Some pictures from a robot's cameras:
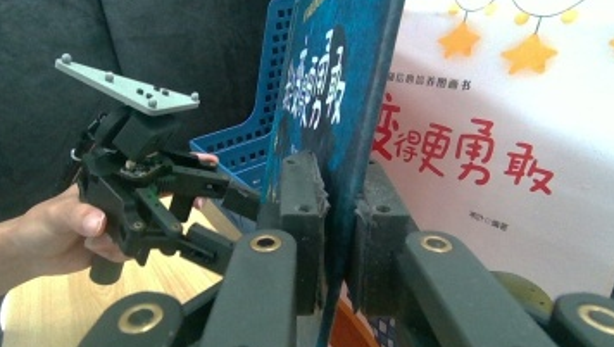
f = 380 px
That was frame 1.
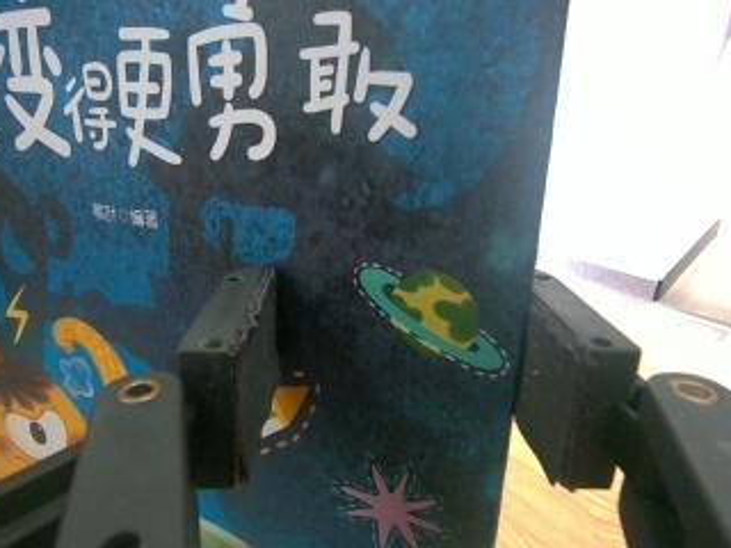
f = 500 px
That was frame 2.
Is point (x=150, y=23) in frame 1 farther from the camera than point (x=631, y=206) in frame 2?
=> no
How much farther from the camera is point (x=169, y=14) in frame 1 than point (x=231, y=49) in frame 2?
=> 106.9 centimetres
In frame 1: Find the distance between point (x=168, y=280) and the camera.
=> 42.4 centimetres
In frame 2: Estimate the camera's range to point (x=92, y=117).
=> 11.5 centimetres
